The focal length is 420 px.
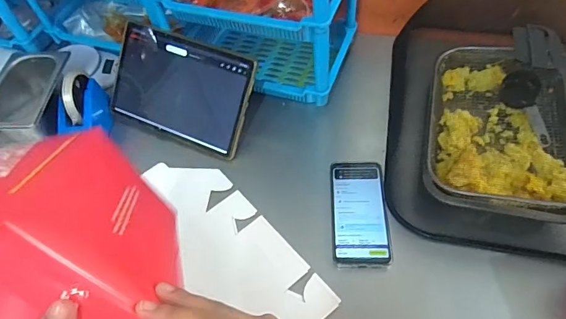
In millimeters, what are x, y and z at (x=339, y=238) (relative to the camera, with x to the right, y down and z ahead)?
(79, 111, 584)

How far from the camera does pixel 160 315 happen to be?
9.67 inches

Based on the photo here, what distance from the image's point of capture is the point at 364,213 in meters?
0.605

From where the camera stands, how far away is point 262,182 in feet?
2.191

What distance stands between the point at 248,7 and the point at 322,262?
41.1 cm

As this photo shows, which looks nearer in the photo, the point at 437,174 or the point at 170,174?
the point at 437,174

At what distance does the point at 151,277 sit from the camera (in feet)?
1.041

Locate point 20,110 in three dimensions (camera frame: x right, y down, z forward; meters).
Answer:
(-0.451, -0.083, 0.716)

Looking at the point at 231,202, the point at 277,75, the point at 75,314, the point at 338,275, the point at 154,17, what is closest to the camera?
the point at 75,314

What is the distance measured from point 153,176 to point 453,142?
46.7 centimetres

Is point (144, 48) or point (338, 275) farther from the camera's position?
point (144, 48)

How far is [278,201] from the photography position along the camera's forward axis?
2.093 ft

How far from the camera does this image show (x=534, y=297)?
522mm

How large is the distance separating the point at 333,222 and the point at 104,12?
2.320ft

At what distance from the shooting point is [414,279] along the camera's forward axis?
54.8cm

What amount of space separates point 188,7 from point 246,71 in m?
0.143

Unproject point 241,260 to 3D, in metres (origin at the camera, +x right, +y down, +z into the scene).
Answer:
(-0.057, 0.140, 0.578)

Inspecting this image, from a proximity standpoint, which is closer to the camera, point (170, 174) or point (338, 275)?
point (338, 275)

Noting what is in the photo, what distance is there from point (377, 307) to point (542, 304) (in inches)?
7.95

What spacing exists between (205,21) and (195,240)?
1.156ft

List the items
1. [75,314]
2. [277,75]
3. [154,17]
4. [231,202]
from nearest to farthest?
[75,314] → [231,202] → [154,17] → [277,75]

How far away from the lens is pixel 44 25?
0.851 metres

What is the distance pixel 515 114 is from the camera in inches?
26.09
